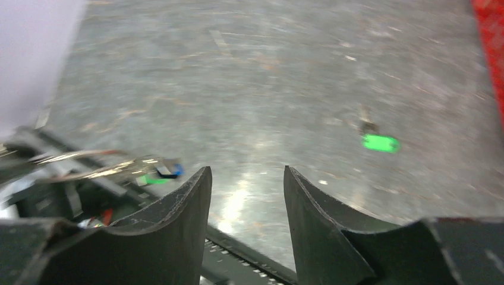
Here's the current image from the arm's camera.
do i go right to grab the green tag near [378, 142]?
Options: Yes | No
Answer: Yes
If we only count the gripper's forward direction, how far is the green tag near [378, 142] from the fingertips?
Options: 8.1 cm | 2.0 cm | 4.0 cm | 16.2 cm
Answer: 16.2 cm
